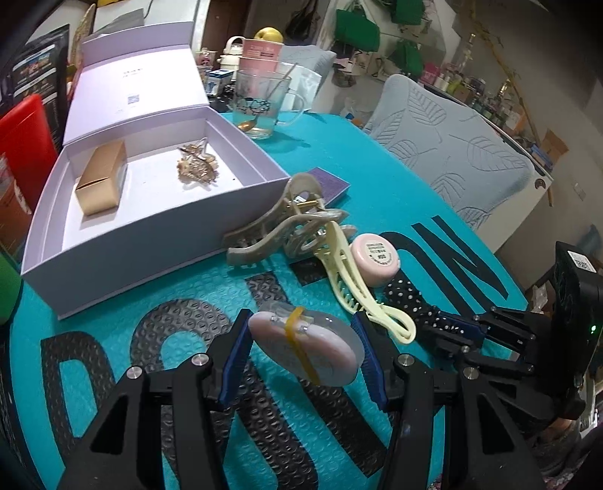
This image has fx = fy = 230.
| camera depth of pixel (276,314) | 9 cm |
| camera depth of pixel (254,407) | 12 cm |
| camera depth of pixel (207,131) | 28 cm |
